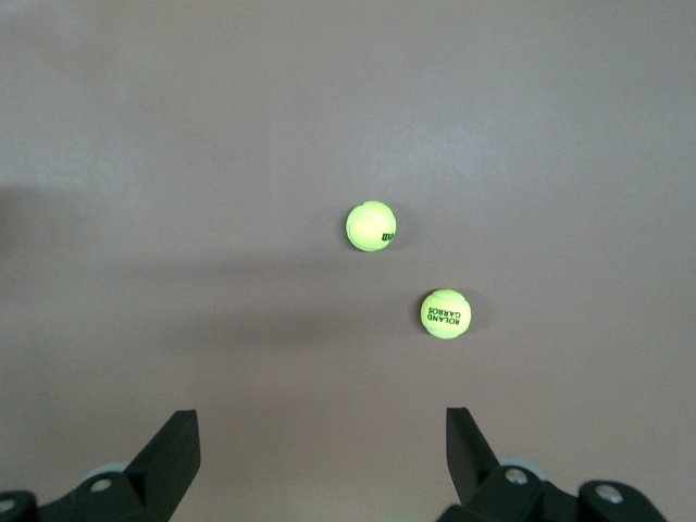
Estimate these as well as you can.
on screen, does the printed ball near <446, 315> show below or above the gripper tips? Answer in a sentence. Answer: The printed ball near <446, 315> appears above the gripper tips in the image.
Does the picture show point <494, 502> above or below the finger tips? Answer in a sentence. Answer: Point <494, 502> appears below the finger tips in the picture.
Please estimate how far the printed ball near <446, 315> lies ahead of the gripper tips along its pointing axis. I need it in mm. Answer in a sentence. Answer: For the fingertips to be even with the printed ball near <446, 315>, the arm must advance 394 mm.
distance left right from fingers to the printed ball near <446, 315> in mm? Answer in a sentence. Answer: The left/right gap between the gripper fingers and the printed ball near <446, 315> measures 142 mm right.
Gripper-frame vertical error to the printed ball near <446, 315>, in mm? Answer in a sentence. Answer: The up/down offset of the printed ball near <446, 315> from the tool axis, in the end effector's frame, is 57 mm down.
